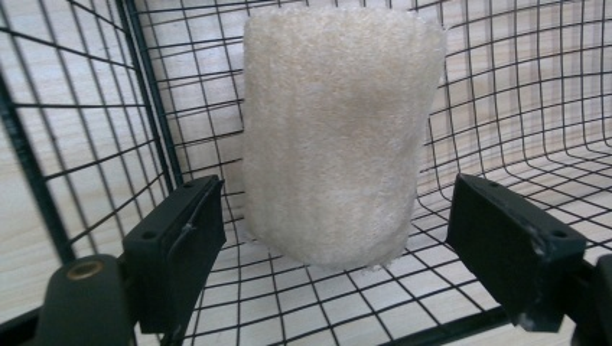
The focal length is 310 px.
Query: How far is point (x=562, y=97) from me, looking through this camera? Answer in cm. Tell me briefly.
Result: The depth of point (x=562, y=97) is 17.1 centimetres.
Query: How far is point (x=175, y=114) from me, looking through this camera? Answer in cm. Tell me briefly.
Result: The depth of point (x=175, y=114) is 13.3 centimetres.
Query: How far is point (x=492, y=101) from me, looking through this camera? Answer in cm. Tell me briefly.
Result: The depth of point (x=492, y=101) is 16.3 centimetres.
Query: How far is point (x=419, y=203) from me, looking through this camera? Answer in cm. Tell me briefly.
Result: The depth of point (x=419, y=203) is 16.4 centimetres.
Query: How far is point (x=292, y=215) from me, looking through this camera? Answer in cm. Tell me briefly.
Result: The depth of point (x=292, y=215) is 9.4 centimetres.
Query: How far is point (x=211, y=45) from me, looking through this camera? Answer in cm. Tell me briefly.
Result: The depth of point (x=211, y=45) is 13.1 centimetres.
